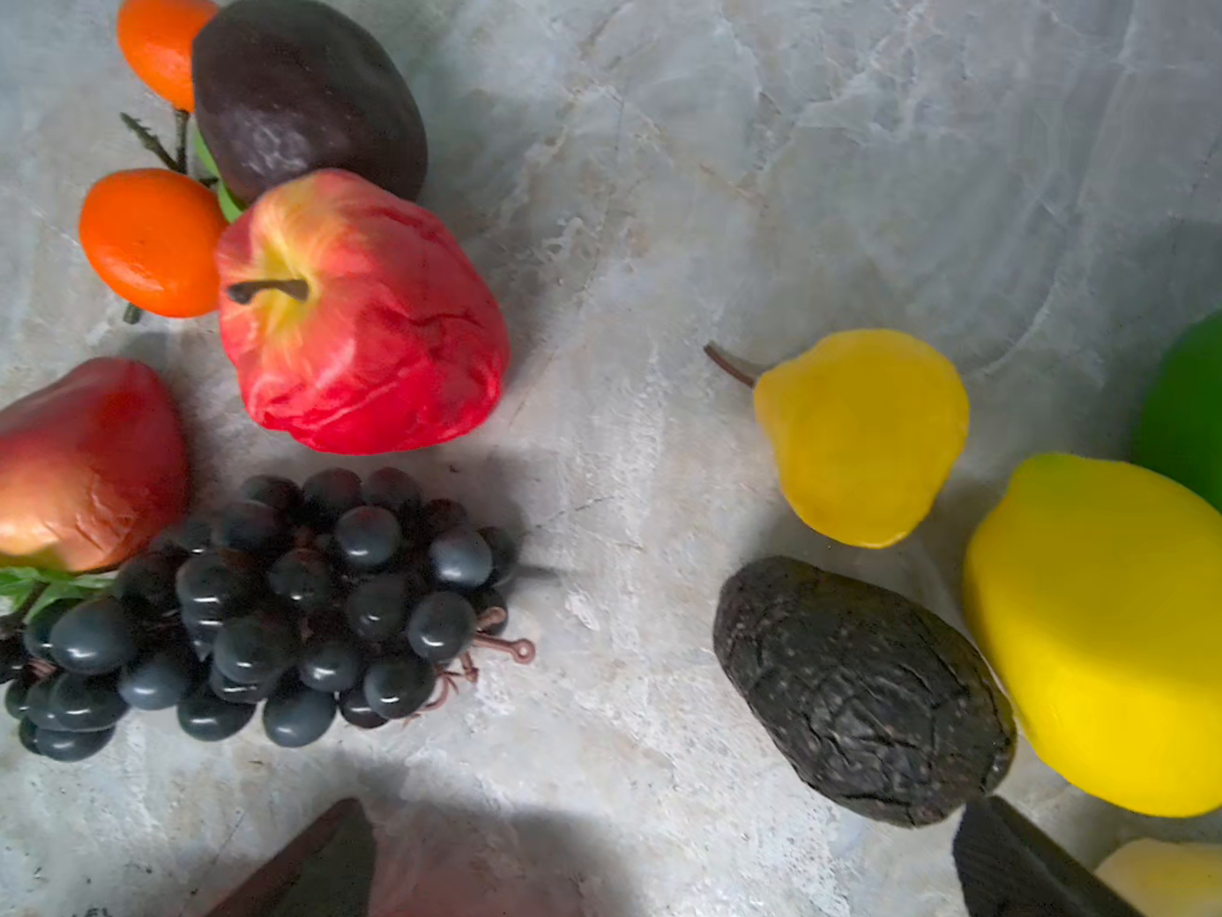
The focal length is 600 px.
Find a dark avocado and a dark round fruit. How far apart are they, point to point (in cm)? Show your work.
Dark avocado: at (872, 692), depth ≈ 14.2 cm
Dark round fruit: at (96, 629), depth ≈ 15.4 cm
Gap across the image ≈ 19.7 cm
Depth gap = 15.4 − 14.2 = 1.2 cm
Distance = √(gap across the image² + depth gap²) = √(19.7² + 1.2²) = 19.7 cm
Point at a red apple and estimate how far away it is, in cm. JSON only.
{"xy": [367, 343], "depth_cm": 14.4}
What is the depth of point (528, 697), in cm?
20.3
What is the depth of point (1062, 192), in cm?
19.2
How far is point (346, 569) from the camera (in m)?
0.17
